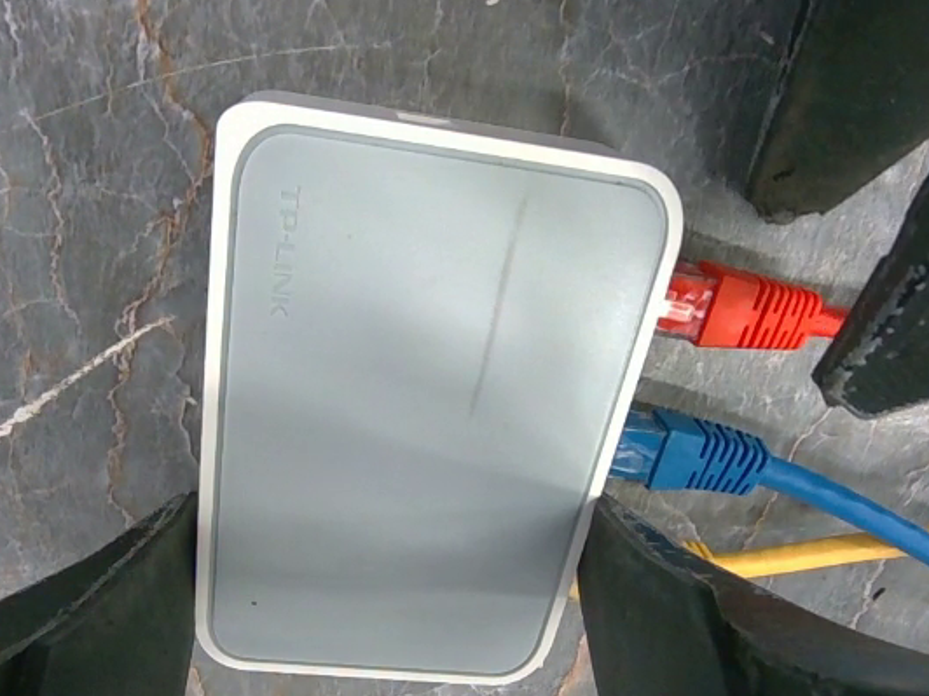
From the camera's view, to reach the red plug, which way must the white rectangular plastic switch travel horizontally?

Right

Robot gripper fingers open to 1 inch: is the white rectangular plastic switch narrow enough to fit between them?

No

